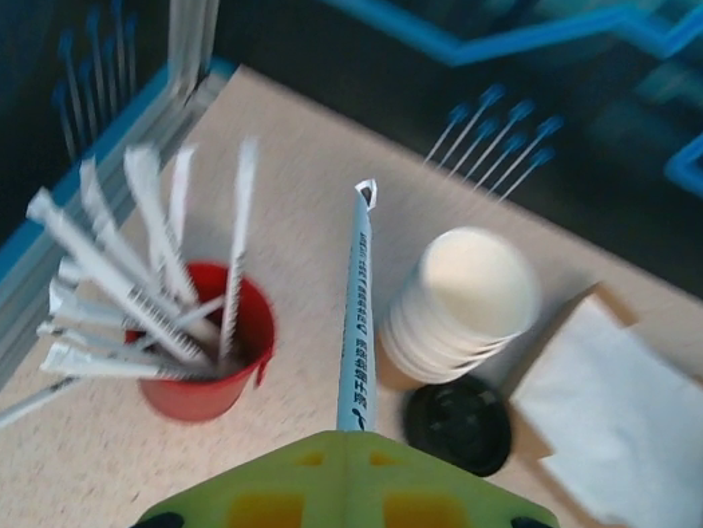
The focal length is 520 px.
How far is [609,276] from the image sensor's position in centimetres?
68.0

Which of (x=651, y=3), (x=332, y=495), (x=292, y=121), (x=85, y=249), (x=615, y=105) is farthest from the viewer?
(x=292, y=121)

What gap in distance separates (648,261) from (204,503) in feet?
2.442

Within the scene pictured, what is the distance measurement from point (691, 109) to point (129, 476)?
612 millimetres

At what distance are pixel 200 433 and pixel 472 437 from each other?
9.29 inches

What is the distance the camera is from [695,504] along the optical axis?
1.654 feet

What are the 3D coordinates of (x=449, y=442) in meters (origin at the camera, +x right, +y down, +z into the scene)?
(0.085, 0.155, 0.453)

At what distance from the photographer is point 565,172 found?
620 millimetres

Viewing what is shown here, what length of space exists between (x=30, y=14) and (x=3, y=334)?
25.2 centimetres

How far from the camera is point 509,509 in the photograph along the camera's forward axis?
64 millimetres

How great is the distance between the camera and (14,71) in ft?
1.219

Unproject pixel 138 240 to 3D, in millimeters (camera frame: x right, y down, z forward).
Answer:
(-205, -22, 495)

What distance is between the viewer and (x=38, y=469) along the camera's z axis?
37.8 centimetres

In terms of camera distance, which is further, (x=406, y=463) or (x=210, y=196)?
(x=210, y=196)

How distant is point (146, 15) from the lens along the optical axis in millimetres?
519

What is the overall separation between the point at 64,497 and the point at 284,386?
0.620ft

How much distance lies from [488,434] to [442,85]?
36.8 centimetres

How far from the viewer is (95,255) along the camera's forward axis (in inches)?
10.52

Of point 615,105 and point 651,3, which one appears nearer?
point 651,3

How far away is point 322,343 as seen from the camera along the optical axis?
503 millimetres

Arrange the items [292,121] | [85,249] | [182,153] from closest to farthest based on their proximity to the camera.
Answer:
1. [85,249]
2. [182,153]
3. [292,121]

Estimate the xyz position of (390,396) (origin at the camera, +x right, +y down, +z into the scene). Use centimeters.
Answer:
(3.7, 12.7, 50.1)

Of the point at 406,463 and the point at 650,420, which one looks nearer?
the point at 406,463
